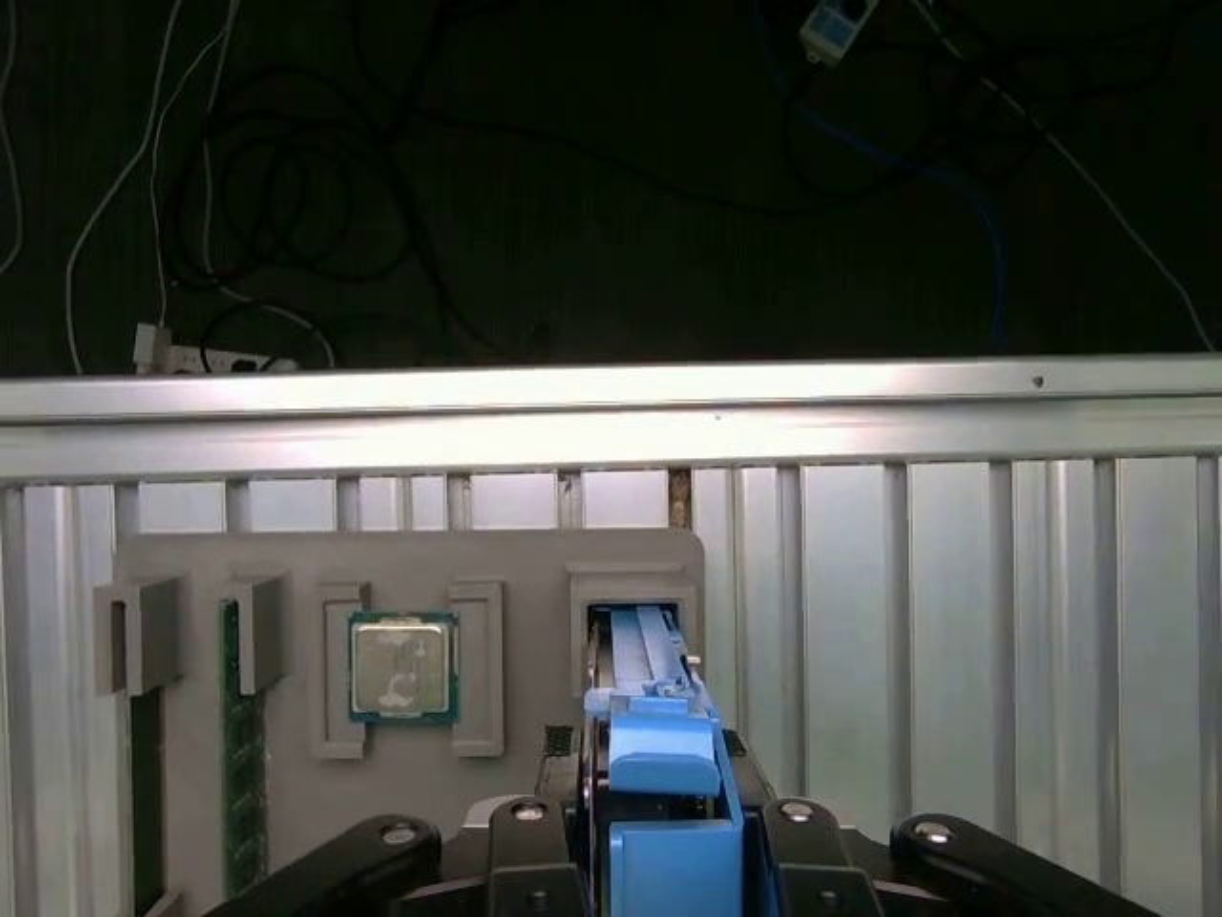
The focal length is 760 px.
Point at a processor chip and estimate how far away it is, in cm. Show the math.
Location: (401, 660)
Edge pixels: (403, 614), (403, 719)
Apparent span = 719 - 614 = 105 px
Actual span ≈ 3.6 cm
Depth = focal length * actual span / apparent span = 760 * 3.6 / 105 = 26.1 cm
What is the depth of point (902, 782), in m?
0.280
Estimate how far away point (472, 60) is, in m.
1.081
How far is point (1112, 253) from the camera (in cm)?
111.9
